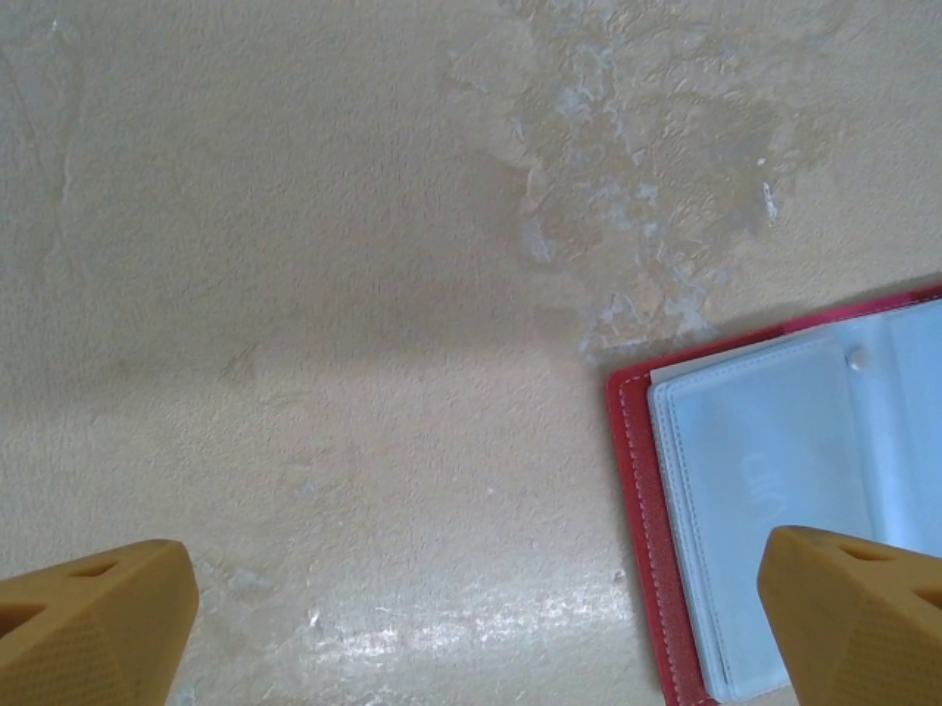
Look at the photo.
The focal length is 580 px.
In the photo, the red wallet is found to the right of the gripper.
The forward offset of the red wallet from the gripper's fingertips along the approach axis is 6.6 centimeters.
